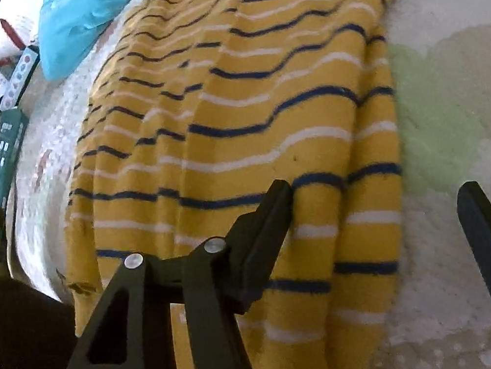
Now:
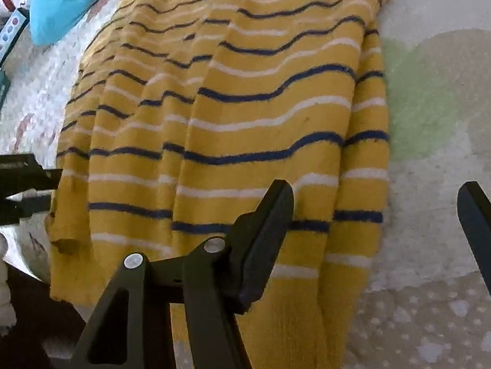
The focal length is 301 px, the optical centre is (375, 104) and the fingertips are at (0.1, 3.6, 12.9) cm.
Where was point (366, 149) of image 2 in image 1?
[373, 187]
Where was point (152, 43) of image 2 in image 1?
[151, 73]
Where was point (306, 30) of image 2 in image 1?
[299, 46]
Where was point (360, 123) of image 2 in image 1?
[365, 154]
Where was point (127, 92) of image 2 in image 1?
[126, 130]
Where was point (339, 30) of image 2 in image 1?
[335, 42]
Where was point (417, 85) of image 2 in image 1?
[433, 98]
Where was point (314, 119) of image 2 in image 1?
[303, 158]
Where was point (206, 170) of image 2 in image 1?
[202, 217]
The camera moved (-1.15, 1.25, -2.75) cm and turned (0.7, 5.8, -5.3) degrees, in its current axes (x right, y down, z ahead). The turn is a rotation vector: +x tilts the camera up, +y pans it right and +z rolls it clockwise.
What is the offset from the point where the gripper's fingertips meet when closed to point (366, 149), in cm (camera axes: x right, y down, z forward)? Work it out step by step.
Match in image 1: (373, 187)
Lens distortion: small
Without the rotation = (373, 187) rotated by (-0.7, -5.8, 5.3) degrees = (334, 190)
Shift in y = 190 - 149 = 41 px
Pixels from centre = 190 - 104 = 86 px
Depth = (focal length * move down - pixels from centre * move ahead) / shift = (301 * 1.25 - 86 * (-2.75)) / 41 = (376.25 - (-236.5)) / 41 = 612.75 / 41 = 14.9 cm
Right of the camera = (x - centre x) * depth / focal length = (366 - 375) * 14.9 / 301 = -0.4 cm
Down from the camera = (y - centre y) * depth / focal length = (149 - 104) * 14.9 / 301 = 2.2 cm
Offset = (right, down, depth) - fingertips = (-0.4, 2.2, 14.9) - (0.1, 3.6, 12.9) = (-0.5, -1.4, 2.0) cm
Would the fingertips close on that exact spot? no
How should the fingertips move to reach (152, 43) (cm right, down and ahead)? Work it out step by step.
Match in image 1: (151, 73)
Lens distortion: significant, but it mostly cancels in the depth
Without the rotation = (151, 73) rotated by (-0.7, -5.8, 5.3) degrees = (104, 50)
Shift in x = 104 - 152 = -48 px
Pixels from centre = 104 - 375 = -271 px
Depth = (focal length * move right - pixels from centre * move ahead) / shift = (301 * (-1.15) - (-271) * (-2.75)) / (-48) = (-346.15 - 745.25) / (-48) = -1091.4 / (-48) = 22.7 cm
Right of the camera ≈ -21.4 cm
Down from the camera ≈ -5.8 cm
Offset = (right, down, depth) - fingertips = (-21.4, -5.8, 22.7) - (0.1, 3.6, 12.9) = (-21.5, -9.4, 9.8) cm
Would the fingertips close on that exact spot? no
